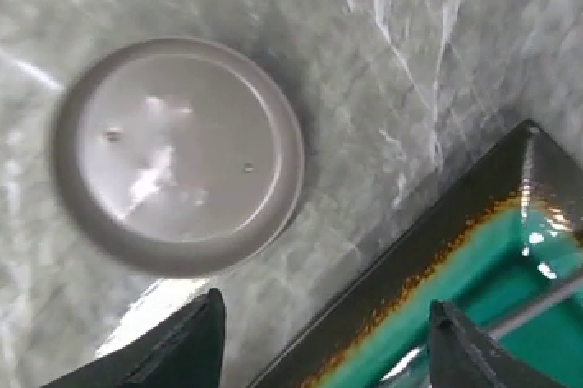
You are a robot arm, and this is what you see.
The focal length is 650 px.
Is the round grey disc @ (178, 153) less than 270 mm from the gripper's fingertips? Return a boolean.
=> true
